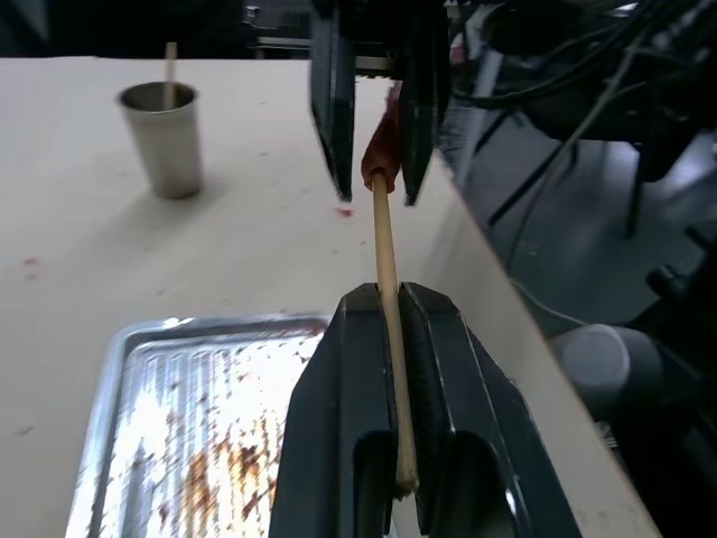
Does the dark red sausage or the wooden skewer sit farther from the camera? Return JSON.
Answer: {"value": "dark red sausage"}
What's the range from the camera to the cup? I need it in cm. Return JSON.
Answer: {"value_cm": 36.4}
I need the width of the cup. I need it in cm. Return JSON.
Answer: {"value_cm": 5.0}
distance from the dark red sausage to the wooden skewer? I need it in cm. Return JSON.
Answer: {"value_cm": 5.2}
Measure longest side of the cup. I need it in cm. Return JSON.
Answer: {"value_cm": 10.3}
